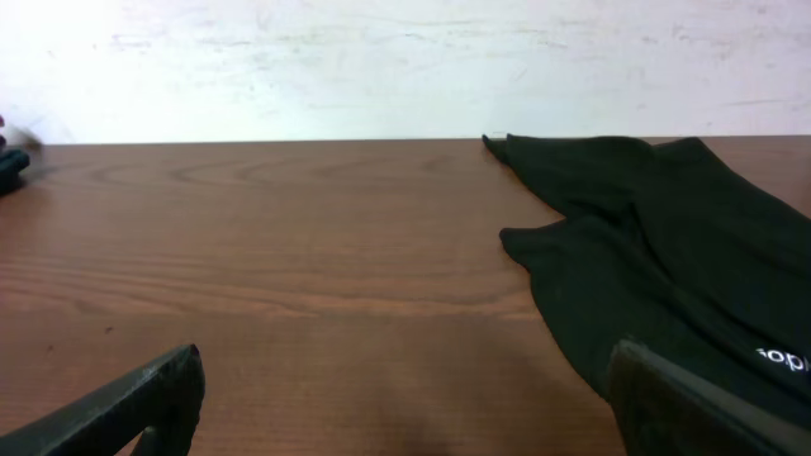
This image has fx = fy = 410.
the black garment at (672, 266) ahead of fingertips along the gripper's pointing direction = 0.213 m
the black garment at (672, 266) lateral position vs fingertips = 0.214 m right
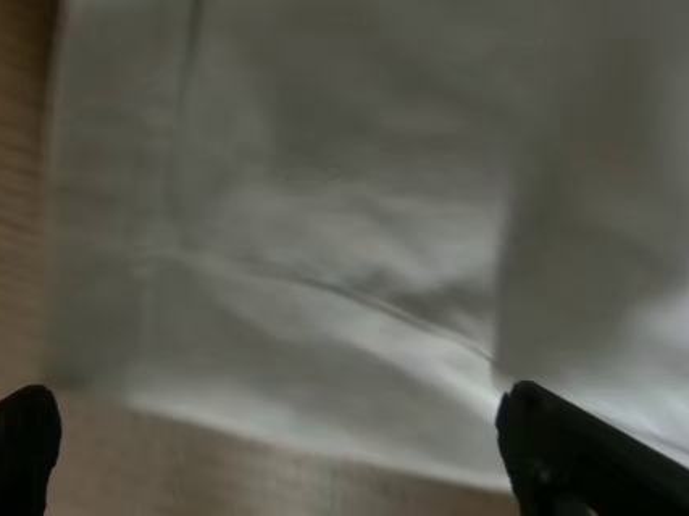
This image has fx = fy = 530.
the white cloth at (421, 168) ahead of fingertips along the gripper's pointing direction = 0.023 m
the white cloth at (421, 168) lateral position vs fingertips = 0.028 m right
